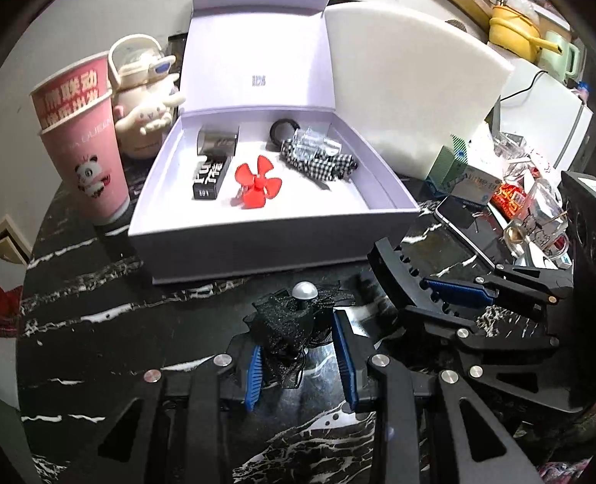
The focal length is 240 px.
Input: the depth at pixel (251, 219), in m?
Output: around 0.144 meters
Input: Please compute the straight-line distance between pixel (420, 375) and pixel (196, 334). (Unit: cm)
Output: around 14.4 centimeters
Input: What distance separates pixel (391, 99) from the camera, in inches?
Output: around 10.6 inches
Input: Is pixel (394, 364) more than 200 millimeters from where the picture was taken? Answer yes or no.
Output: no
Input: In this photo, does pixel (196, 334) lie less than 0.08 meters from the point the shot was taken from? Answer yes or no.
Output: no
